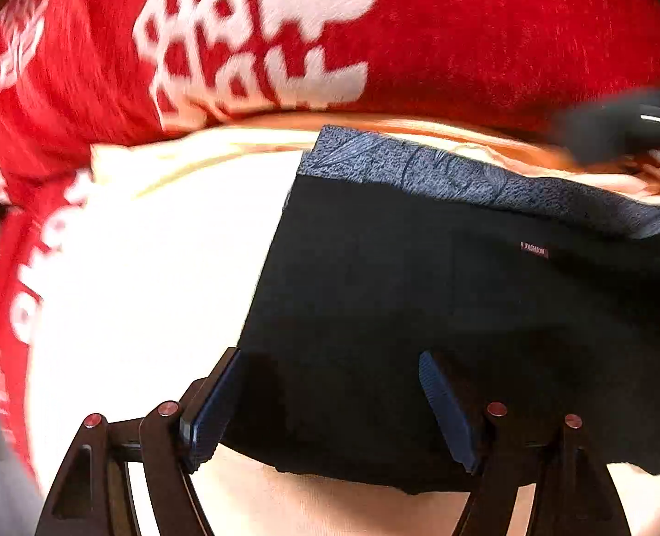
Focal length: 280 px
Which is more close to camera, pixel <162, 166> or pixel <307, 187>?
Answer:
pixel <307, 187>
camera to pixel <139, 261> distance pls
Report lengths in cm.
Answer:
17.4
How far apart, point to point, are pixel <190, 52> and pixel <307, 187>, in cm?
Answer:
13.1
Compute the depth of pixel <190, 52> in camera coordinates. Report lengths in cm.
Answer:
13.4
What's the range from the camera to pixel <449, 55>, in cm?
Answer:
12.2
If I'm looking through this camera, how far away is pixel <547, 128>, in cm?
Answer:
14.2
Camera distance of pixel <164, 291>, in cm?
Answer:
16.0
